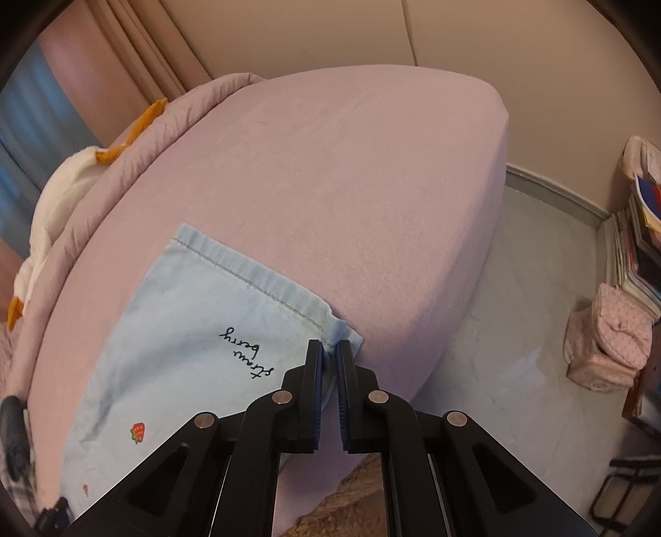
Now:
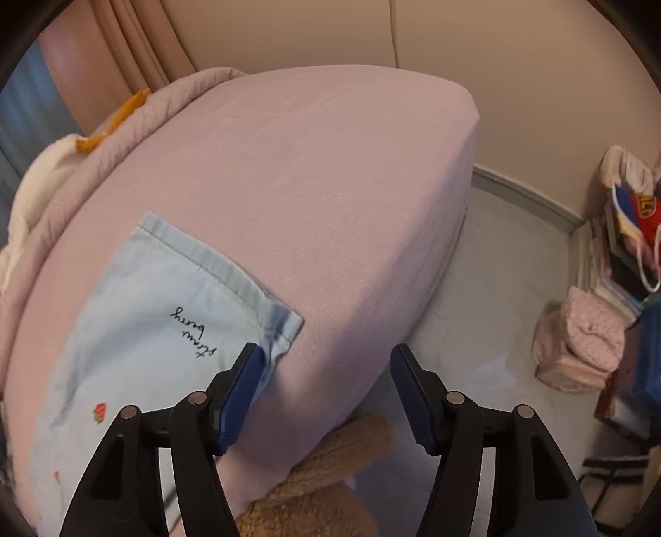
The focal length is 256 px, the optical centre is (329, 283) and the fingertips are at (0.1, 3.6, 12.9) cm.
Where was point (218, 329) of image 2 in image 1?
[275, 348]
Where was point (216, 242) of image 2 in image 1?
[262, 256]
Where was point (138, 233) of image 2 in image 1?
[174, 247]
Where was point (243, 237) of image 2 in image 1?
[291, 250]
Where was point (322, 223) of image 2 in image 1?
[373, 234]
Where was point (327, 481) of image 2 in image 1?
[371, 489]
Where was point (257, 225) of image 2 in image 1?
[305, 237]
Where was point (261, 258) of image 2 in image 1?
[313, 272]
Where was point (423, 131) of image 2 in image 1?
[461, 134]
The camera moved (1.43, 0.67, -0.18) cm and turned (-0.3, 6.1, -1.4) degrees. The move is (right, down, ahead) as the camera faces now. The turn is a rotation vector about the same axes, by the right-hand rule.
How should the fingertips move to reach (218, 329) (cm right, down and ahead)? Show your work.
In image 1: (275, 348)
Lens distortion: too large to triangulate
Estimated depth ≈ 11.9 cm
Right of the camera ≈ -5.6 cm
Down from the camera ≈ 2.3 cm
Offset = (right, down, depth) − fingertips = (-5.6, 2.3, 11.9) − (0.1, 3.6, 12.9) = (-5.7, -1.3, -1.0) cm
Between the fingers? no
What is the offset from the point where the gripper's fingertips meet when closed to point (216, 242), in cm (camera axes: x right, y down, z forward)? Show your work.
In image 1: (262, 256)
Lens distortion: too large to triangulate
Estimated depth ≈ 15.1 cm
Right of the camera ≈ -7.2 cm
Down from the camera ≈ -2.6 cm
Offset = (right, down, depth) − fingertips = (-7.2, -2.6, 15.1) − (0.1, 3.6, 12.9) = (-7.3, -6.2, 2.2) cm
Between the fingers? no
